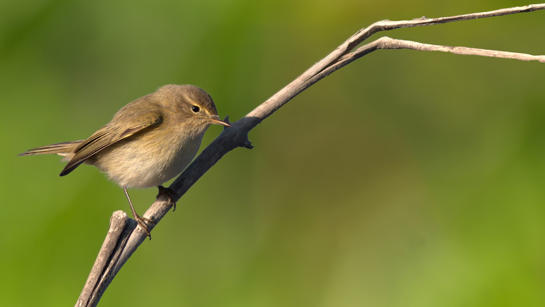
From where this photo was taken, how far away is the small brown bird at <144, 140>? No need to be exact.
=> 0.28 m
Ignore everything else; how wide is the small brown bird at <144, 140>? No need to be exact.
=> 0.05 m
